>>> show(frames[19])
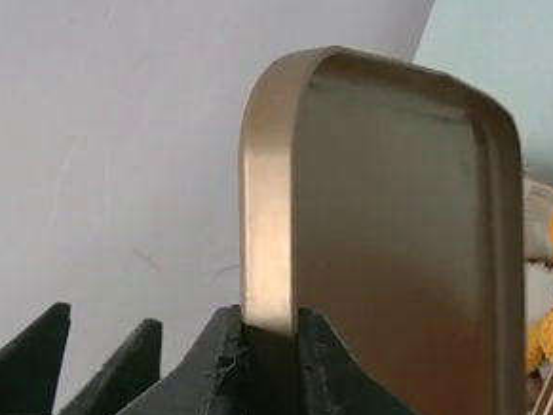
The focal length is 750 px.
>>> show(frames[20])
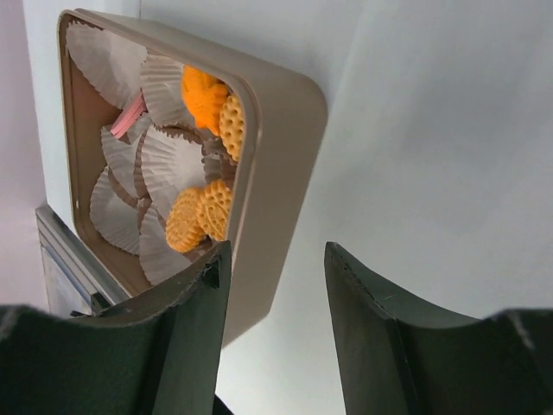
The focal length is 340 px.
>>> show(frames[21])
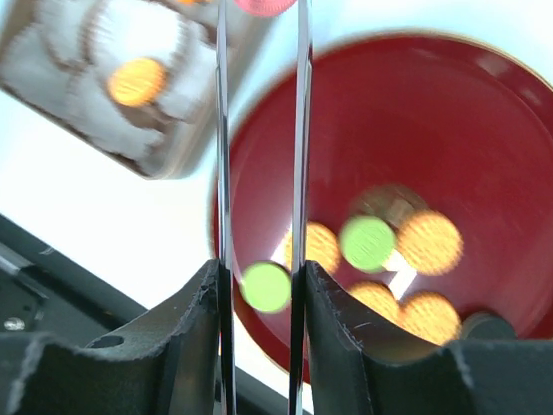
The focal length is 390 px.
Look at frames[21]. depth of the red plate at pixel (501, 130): 309 mm
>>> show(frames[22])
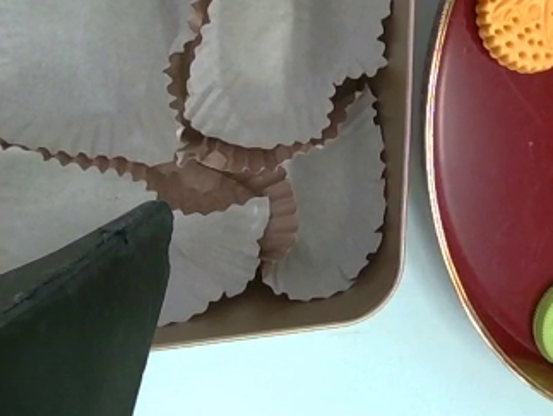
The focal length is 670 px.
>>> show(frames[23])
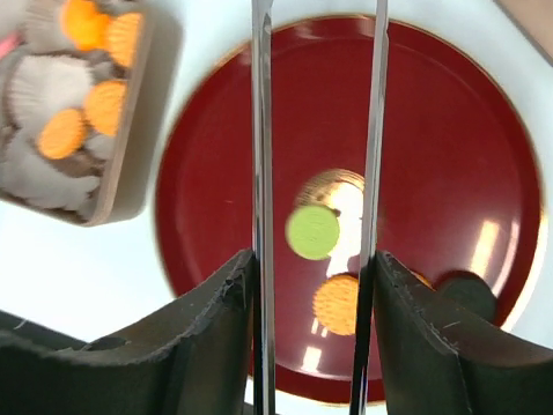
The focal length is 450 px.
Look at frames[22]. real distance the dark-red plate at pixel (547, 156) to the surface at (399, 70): 102 mm
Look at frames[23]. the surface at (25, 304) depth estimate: 456 mm
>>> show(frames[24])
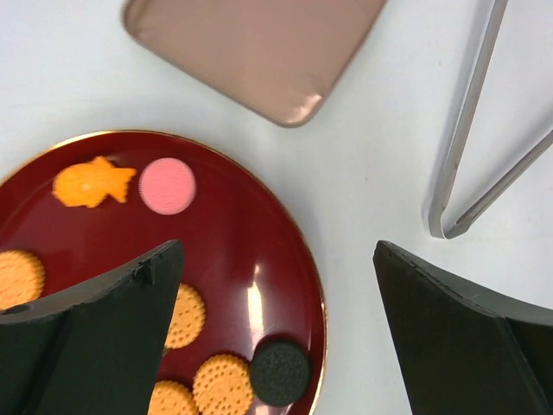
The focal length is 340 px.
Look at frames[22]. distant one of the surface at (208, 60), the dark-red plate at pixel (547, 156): The dark-red plate at pixel (547, 156)
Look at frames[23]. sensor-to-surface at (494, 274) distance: 333 mm
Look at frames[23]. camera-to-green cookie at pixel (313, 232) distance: 362 mm
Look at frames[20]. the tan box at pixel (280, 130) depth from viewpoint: 143 mm
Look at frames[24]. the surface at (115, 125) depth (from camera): 285 mm
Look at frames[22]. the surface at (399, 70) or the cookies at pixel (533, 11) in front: The surface at (399, 70)
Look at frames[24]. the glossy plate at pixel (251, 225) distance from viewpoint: 270 mm
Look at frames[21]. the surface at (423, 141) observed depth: 320 mm
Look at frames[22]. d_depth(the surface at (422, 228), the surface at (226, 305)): 41 mm
